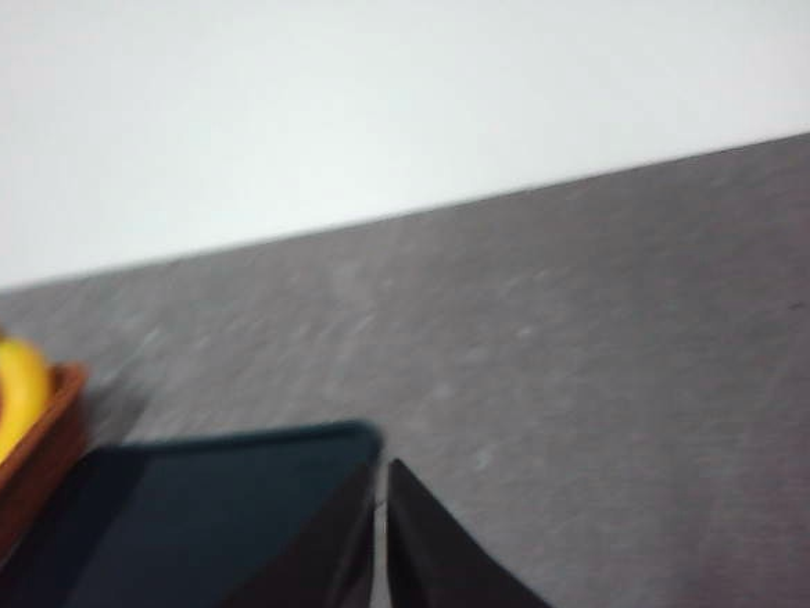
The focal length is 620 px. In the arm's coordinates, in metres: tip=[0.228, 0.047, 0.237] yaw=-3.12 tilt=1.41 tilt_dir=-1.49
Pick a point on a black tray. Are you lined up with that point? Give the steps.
Black tray: at (187, 533)
Going straight down, the gripper lands: below the picture
Gap right in the picture ≈ -0.205 m
Gap up in the picture ≈ 0.204 m
Picture right, in the arm's axes = (cos(yaw), sin(yaw)) = (cos(-3.12), sin(-3.12)) = (-1.000, -0.022)
Picture up, in the arm's axes = (-sin(yaw), cos(yaw)) = (0.022, -1.000)
Move = gap right * picture right + gap up * picture up = -0.205 * (-1.000, -0.022) + 0.204 * (0.022, -1.000) = (0.209, -0.199) m
New position = tip + move = (0.228, 0.047) + (0.209, -0.199) = (0.437, -0.152) m
Distance to move = sqrt(0.209^2 + (-0.199)^2) = 0.289 m
Lined up (within 0.02 m)? 0.289 >= 0.02, so no
